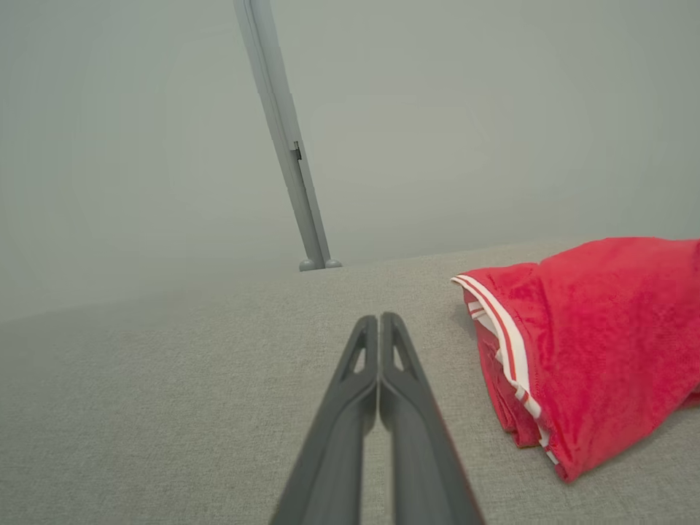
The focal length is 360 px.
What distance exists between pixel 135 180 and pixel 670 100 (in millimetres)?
1083

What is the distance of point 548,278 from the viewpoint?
0.289m

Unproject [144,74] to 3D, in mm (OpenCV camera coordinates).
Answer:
(-392, -358, 726)

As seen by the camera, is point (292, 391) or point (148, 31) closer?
point (292, 391)

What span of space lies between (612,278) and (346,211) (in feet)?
1.920

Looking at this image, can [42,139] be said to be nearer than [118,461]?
No

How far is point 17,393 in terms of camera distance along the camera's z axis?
0.378m

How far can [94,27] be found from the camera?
69.6 centimetres

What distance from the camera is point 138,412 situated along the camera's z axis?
1.026 feet

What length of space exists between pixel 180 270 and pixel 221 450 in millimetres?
739

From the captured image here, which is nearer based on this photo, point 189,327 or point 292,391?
point 292,391

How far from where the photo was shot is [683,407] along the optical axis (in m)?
0.223

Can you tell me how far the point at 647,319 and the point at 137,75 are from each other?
2.896ft

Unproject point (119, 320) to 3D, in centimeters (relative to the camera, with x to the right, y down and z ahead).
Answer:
(-31.2, 7.9, 49.3)

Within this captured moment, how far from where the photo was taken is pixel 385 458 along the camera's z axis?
0.231m

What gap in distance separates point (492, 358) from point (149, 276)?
90.3 cm

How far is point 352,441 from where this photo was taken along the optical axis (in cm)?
6.5

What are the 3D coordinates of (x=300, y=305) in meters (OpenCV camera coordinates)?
(-0.060, 0.051, 0.429)

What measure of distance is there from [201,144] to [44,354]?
1.599 feet

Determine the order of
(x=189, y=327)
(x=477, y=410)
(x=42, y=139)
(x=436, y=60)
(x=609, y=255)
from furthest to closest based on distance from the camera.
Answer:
1. (x=42, y=139)
2. (x=436, y=60)
3. (x=189, y=327)
4. (x=609, y=255)
5. (x=477, y=410)

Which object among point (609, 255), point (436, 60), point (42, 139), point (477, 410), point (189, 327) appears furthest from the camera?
point (42, 139)

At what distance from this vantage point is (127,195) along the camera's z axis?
837 millimetres

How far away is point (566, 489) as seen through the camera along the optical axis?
0.194 meters
